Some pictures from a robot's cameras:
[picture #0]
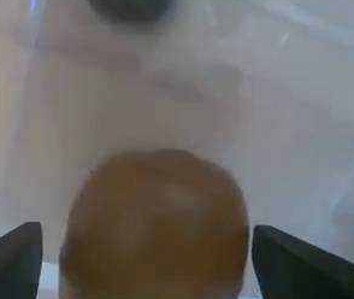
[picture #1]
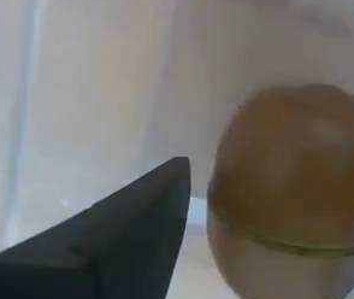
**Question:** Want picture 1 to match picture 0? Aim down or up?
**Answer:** up

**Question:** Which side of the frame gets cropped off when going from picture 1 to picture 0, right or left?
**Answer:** left

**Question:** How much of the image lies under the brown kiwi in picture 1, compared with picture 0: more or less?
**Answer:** more

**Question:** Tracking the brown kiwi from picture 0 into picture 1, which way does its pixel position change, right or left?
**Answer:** right

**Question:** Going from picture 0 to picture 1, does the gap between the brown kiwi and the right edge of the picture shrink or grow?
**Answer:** shrink

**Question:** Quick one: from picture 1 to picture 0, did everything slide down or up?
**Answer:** down

